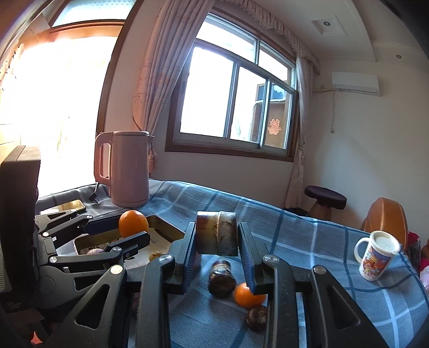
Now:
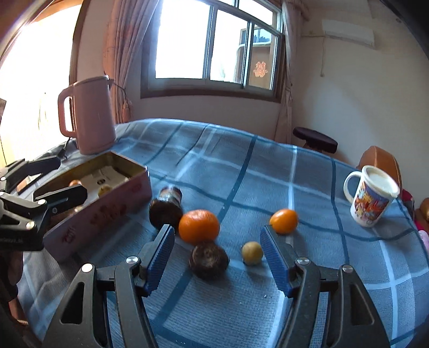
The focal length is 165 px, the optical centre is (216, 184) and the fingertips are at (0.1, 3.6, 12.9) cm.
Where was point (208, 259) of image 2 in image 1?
[261, 317]
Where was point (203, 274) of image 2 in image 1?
[258, 328]
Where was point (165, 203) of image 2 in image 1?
[223, 275]
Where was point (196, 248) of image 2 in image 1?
[252, 310]
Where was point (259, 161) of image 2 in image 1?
[286, 234]
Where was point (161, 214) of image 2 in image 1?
[220, 284]
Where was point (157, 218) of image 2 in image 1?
[216, 287]
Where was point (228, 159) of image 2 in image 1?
[261, 233]
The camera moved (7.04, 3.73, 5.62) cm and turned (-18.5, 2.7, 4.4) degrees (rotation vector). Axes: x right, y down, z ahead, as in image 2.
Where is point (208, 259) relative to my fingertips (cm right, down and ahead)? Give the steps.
Match in image 1: (261, 317)
Lens distortion: too large to triangulate
Estimated depth ~ 15.1 cm
Right of the camera ~ -0.8 cm
Down from the camera ~ 7.5 cm
Offset = (right, down, depth) - fingertips = (-0.8, 7.5, 15.1) - (0.1, 3.6, 12.9) = (-0.9, 3.9, 2.2) cm
Would the fingertips close on that exact spot? no
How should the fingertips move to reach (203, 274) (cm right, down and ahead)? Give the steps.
Match in image 1: (258, 328)
Lens distortion: too large to triangulate
Estimated depth ~ 14.5 cm
Right of the camera ~ -1.2 cm
Down from the camera ~ 8.9 cm
Offset = (right, down, depth) - fingertips = (-1.2, 8.9, 14.5) - (0.1, 3.6, 12.9) = (-1.3, 5.3, 1.6) cm
Would the fingertips close on that exact spot? no
